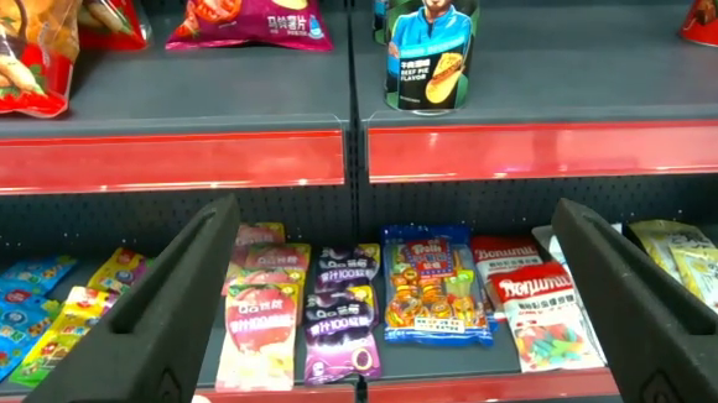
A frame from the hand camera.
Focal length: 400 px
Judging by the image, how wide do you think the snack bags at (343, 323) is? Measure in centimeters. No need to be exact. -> 12cm
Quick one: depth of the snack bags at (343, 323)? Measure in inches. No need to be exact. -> 25in
